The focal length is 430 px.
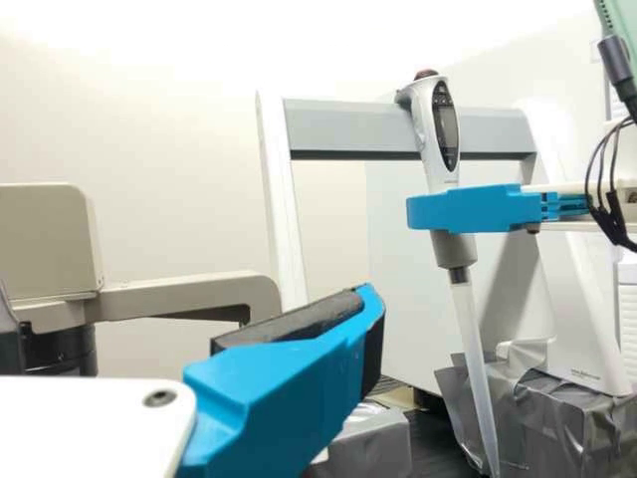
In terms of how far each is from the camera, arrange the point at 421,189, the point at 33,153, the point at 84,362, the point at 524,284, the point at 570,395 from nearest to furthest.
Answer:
the point at 84,362 → the point at 570,395 → the point at 524,284 → the point at 421,189 → the point at 33,153

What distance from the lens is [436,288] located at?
578mm

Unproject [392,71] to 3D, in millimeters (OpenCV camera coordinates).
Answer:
(187, -425, 1102)

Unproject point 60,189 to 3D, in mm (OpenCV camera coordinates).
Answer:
(-154, -30, 263)

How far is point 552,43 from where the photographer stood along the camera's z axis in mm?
444

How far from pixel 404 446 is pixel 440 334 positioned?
266 millimetres

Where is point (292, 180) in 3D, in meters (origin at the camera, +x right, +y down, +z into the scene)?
(-0.021, -0.047, 0.346)

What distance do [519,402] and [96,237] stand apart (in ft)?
1.25

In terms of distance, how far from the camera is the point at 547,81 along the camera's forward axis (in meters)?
0.45

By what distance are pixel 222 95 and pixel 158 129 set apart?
16.1 centimetres

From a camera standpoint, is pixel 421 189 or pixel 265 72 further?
pixel 265 72

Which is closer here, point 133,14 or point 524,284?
point 524,284

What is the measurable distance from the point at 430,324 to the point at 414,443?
15.0 centimetres

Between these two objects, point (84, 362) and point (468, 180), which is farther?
point (468, 180)

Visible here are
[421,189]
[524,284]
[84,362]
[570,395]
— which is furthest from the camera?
[421,189]

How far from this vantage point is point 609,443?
361mm

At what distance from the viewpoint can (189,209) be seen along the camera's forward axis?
3.126 feet

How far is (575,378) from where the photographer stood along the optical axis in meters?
0.40

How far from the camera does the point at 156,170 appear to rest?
93.7 cm

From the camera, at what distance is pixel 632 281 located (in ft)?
1.33

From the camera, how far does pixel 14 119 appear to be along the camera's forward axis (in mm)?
866

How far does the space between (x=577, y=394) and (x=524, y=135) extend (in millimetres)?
243

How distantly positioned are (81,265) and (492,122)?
1.216 ft
